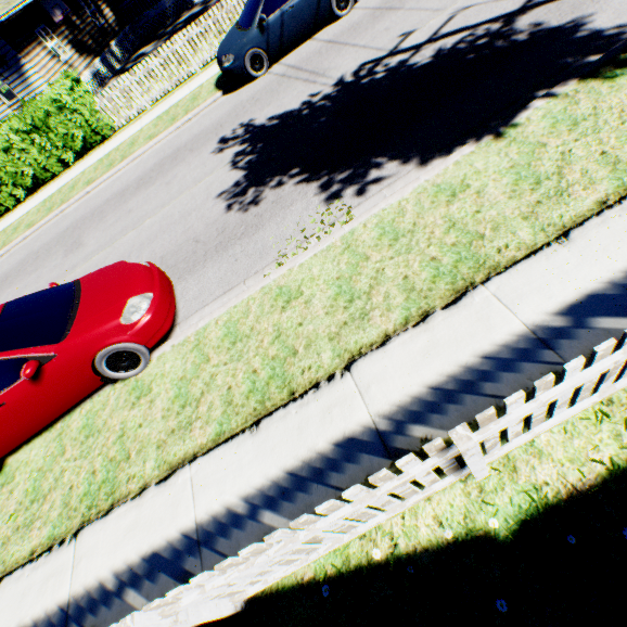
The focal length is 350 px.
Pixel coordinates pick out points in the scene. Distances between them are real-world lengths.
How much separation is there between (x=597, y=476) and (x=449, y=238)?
2.77 m

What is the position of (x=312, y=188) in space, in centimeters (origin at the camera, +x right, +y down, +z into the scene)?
(0, -229, 628)

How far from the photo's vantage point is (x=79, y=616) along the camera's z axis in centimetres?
390

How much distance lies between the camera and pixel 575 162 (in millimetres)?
4022

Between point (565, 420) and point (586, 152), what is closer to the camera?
point (565, 420)

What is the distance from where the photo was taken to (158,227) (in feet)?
26.7

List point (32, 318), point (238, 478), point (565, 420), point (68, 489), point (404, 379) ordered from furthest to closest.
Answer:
1. point (32, 318)
2. point (68, 489)
3. point (238, 478)
4. point (404, 379)
5. point (565, 420)

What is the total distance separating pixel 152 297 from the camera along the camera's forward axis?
5355mm

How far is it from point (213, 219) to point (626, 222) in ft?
21.6

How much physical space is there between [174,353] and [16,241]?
10.8 metres

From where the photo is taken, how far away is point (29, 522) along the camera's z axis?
4949mm

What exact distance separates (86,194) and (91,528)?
11.0m

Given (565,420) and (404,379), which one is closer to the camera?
(565,420)

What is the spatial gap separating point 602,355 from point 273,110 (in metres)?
9.08

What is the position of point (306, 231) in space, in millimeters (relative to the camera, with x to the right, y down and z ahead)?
(-110, -1366, 5741)

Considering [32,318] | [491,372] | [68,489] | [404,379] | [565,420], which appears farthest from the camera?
[32,318]

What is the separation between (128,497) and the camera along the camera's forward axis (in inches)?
174

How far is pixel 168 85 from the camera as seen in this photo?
13699 millimetres

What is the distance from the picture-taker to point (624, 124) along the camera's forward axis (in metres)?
3.99

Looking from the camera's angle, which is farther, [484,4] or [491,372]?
[484,4]

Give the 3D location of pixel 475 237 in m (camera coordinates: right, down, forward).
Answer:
(1.96, -0.92, 4.11)

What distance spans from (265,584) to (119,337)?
365 centimetres

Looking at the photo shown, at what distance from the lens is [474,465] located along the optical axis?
2490mm
